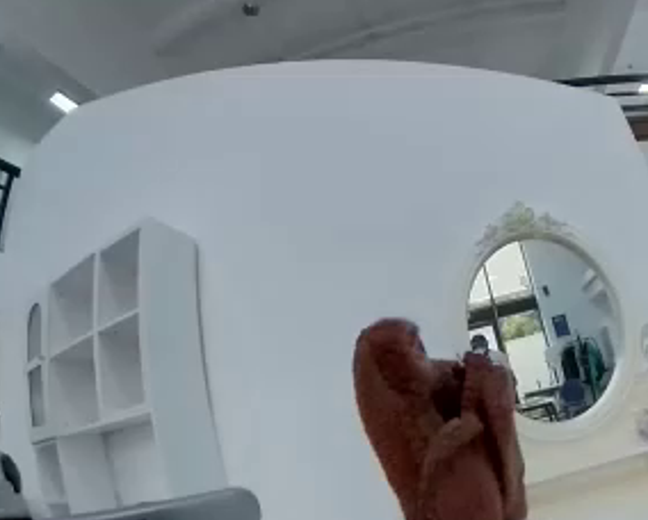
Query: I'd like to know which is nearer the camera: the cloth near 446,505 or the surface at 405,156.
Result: cloth near 446,505
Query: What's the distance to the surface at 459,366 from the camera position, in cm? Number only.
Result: 9.8
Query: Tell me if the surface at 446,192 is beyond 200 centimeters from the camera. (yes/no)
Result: No
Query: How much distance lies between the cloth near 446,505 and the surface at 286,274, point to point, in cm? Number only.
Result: 111.3
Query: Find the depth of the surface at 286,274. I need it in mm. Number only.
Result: 1175
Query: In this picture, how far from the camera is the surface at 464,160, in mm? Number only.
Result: 1039
